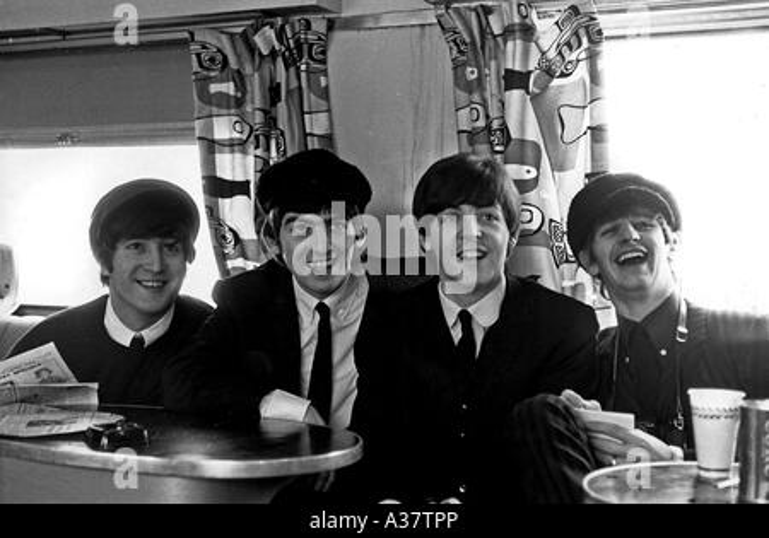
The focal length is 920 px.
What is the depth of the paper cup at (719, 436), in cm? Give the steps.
Edges: (717, 388), (717, 475)
Real size ≈ 11.8 cm
Size in pixels = 475 − 388 = 87 px
Depth = focal length × real size ÷ size in pixels = 920 × 11.8 ÷ 87 = 124.8 cm
